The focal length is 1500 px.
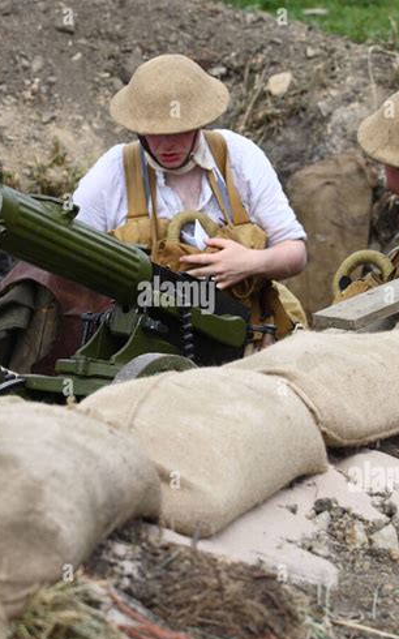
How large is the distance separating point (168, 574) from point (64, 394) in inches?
73.3

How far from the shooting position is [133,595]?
3.51m

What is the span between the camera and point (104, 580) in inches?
134

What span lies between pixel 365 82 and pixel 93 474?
6286 mm

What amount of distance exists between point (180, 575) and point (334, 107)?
19.7 feet

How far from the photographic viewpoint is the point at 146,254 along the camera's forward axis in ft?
18.8

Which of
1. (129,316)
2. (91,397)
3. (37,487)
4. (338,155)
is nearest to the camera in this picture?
(37,487)

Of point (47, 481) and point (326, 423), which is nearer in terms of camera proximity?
point (47, 481)

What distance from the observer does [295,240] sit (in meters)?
6.44

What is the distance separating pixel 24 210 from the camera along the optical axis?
5.20 metres

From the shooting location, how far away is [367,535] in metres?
4.50

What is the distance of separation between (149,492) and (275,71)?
20.2 ft

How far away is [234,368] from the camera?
16.1 feet

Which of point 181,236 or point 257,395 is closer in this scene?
point 257,395

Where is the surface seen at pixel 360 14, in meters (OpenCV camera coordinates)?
(1.19, -2.25, 11.11)

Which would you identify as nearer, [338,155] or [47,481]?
[47,481]

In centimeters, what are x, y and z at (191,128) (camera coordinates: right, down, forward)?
(-3, -78, 615)

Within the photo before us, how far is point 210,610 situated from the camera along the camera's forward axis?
3.54 metres

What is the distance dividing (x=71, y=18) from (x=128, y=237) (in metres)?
3.92

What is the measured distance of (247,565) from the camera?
12.5ft

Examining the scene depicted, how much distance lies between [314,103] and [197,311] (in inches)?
149

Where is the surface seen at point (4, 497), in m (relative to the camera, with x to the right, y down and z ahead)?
(-0.42, 0.38, 3.23)

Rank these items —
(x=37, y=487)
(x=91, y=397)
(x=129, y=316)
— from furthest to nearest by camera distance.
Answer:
(x=129, y=316) → (x=91, y=397) → (x=37, y=487)
